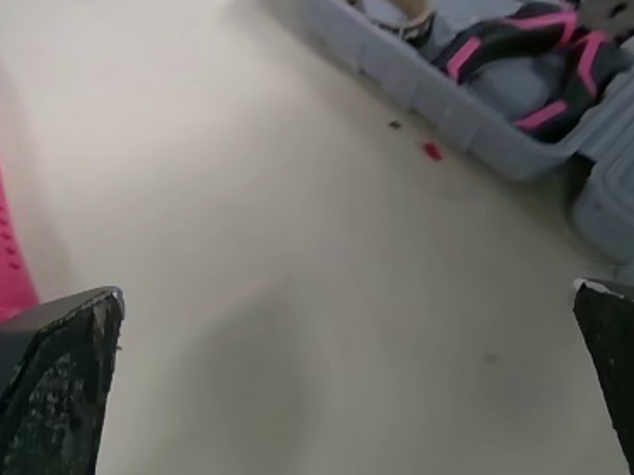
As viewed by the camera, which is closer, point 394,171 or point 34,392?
point 34,392

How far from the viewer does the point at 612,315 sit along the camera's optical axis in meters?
0.095

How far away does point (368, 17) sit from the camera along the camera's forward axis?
0.246 metres

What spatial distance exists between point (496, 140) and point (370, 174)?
0.045 metres

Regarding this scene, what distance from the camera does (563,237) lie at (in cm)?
21.5

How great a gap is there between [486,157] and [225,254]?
0.101m

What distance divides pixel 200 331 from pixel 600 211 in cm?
13.0

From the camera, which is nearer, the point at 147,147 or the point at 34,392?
the point at 34,392

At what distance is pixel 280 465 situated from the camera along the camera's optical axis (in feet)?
0.452

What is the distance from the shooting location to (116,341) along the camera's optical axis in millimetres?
104

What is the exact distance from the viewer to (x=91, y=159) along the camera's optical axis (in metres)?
0.176

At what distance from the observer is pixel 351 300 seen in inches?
6.77

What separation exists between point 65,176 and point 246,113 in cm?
6.2

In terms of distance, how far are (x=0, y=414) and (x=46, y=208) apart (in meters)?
0.109

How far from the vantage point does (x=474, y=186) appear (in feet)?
0.715

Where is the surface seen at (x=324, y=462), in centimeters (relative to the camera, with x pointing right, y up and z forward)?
(0.2, -4.7, 14.1)

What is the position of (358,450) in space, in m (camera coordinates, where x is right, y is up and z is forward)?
(0.009, -0.046, 0.146)

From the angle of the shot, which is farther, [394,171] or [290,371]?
[394,171]

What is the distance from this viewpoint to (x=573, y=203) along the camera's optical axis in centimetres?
22.7

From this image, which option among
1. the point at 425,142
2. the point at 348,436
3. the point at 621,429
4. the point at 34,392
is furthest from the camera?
the point at 425,142

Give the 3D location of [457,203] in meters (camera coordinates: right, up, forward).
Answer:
(0.044, 0.011, 0.210)

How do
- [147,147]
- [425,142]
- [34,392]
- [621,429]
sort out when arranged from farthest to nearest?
[425,142]
[147,147]
[621,429]
[34,392]

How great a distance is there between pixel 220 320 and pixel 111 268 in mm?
29
